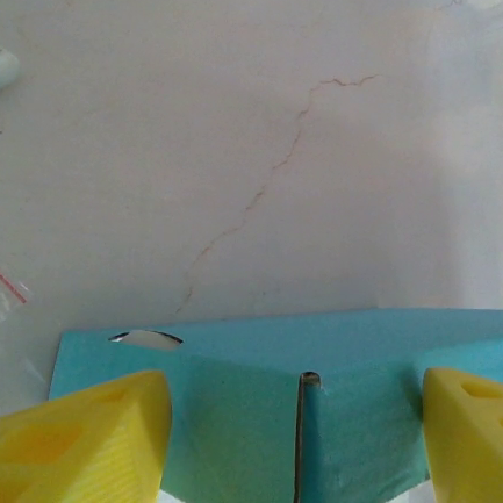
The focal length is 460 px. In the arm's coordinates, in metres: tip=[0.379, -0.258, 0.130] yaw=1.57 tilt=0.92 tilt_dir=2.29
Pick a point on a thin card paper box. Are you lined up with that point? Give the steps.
Thin card paper box: at (299, 407)
Where the gripper would land if lowered vertically: (292, 393)
Gap right in the picture ≈ -0.013 m
Gap up in the picture ≈ 0.003 m
Picture right, in the arm's axes = (cos(yaw), sin(yaw)) = (cos(1.57), sin(1.57)) = (0.001, 1.000)
Picture up, in the arm's axes = (-sin(yaw), cos(yaw)) = (-1.000, 0.001)
Move = gap right × picture right + gap up × picture up = -0.013 × (0.001, 1.000) + 0.003 × (-1.000, 0.001) = (-0.003, -0.013) m
New position = tip + move = (0.379, -0.258) + (-0.003, -0.013) = (0.376, -0.271) m
Length of the move = √((-0.003)² + (-0.013)²) = 0.013 m
Lined up (within 0.02 m)? 0.013 < 0.02, so yes
